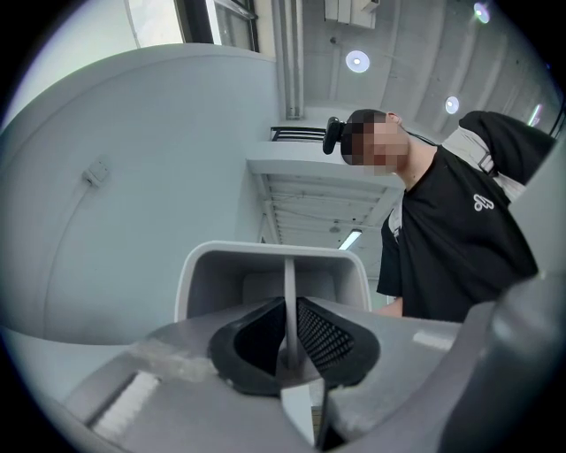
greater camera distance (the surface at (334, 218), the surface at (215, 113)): The surface at (334, 218)
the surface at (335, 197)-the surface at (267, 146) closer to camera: The surface at (267, 146)
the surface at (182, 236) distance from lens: 0.68 metres
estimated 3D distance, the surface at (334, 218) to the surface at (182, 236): 2.39 metres
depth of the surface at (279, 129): 2.04 metres
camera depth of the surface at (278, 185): 2.01 metres
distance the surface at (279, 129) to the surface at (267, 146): 0.96 metres
